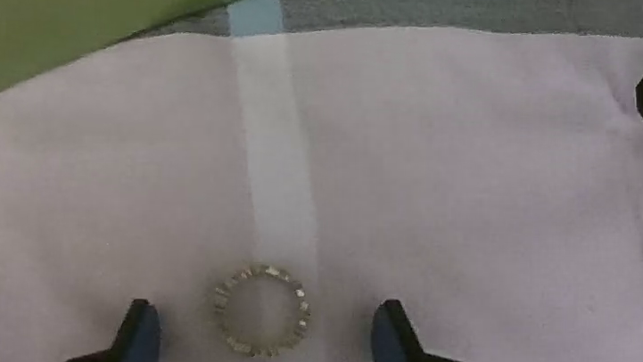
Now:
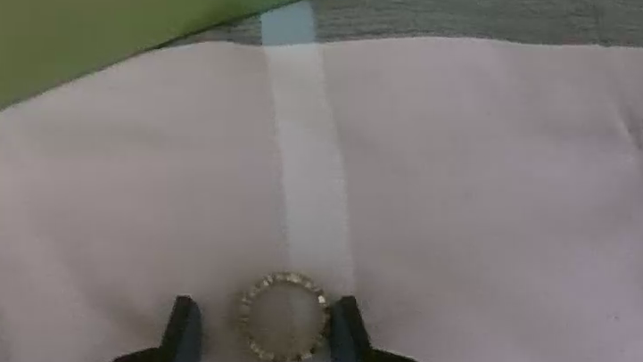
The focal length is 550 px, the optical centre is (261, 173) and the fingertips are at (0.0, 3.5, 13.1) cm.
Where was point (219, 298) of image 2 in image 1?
[189, 291]
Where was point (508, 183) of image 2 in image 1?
[480, 172]
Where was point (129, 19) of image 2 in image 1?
[98, 10]
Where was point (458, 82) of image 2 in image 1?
[429, 70]
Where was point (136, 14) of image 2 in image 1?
[105, 5]
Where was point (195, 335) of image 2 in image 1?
[152, 336]
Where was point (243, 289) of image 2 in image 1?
[218, 281]
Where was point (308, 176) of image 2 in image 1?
[275, 167]
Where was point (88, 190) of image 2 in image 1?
[56, 183]
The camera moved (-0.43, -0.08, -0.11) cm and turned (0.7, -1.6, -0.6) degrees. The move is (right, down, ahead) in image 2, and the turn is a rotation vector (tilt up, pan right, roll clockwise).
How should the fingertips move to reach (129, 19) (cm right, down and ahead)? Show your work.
Match in image 1: (98, 10)
Lens distortion: too large to triangulate
Estimated depth ≈ 13.0 cm
Right of the camera ≈ -3.3 cm
Down from the camera ≈ -3.8 cm
From the fingertips = (right, down, depth) - fingertips = (-3.3, -3.8, 13.0) - (0.0, 3.5, 13.1) = (-3.3, -7.3, -0.1) cm
Between the fingers? no
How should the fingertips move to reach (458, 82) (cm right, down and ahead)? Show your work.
Match in image 1: (429, 70)
Lens distortion: too large to triangulate
Estimated depth ≈ 14.8 cm
Right of the camera ≈ 5.6 cm
Down from the camera ≈ -2.6 cm
From the fingertips = (right, down, depth) - fingertips = (5.6, -2.6, 14.8) - (0.0, 3.5, 13.1) = (5.6, -6.1, 1.7) cm
Between the fingers? no
